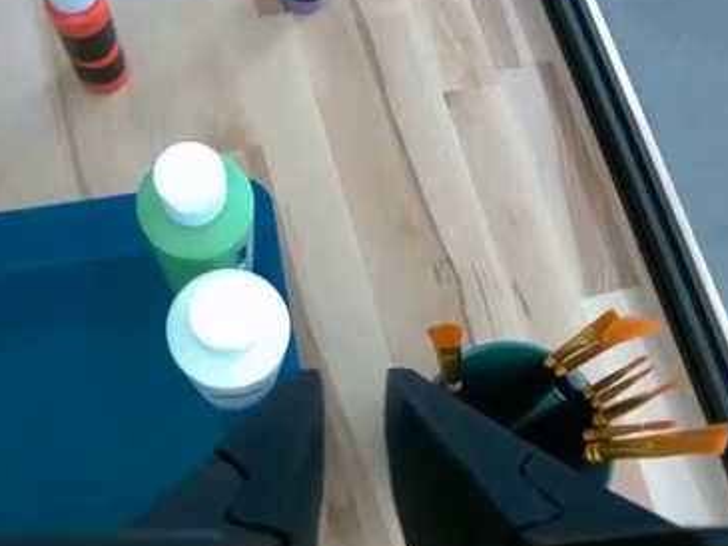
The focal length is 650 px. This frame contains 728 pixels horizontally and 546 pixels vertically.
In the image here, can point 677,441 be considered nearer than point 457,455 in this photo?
No

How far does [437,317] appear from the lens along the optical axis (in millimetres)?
415

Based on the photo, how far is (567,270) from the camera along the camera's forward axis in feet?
1.438

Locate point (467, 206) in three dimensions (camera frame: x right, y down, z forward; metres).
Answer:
(0.068, -0.044, 0.440)

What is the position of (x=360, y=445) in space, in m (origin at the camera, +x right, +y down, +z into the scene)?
(-0.003, 0.103, 0.386)

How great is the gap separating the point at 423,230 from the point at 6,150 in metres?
0.275

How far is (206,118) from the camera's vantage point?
16.91 inches

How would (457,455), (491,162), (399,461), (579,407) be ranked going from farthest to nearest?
(491,162) → (579,407) → (399,461) → (457,455)

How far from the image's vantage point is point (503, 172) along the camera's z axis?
1.481 feet

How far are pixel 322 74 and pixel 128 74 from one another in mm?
131

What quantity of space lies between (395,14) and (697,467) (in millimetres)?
361

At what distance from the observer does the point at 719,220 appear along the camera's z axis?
1.461 metres

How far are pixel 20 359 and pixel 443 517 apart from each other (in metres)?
0.363

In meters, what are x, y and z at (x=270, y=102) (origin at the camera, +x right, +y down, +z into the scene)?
(-0.064, -0.116, 0.440)

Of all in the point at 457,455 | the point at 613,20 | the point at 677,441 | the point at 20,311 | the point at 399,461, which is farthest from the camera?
the point at 613,20

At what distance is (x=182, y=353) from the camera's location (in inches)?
9.88

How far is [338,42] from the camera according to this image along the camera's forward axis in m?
0.461

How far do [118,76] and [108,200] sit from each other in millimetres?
124

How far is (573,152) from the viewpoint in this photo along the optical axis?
1.522ft

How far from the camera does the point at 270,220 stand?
1.155ft

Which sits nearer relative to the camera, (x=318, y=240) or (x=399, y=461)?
(x=399, y=461)

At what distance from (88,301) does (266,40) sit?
0.711ft

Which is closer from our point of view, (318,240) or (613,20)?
(318,240)
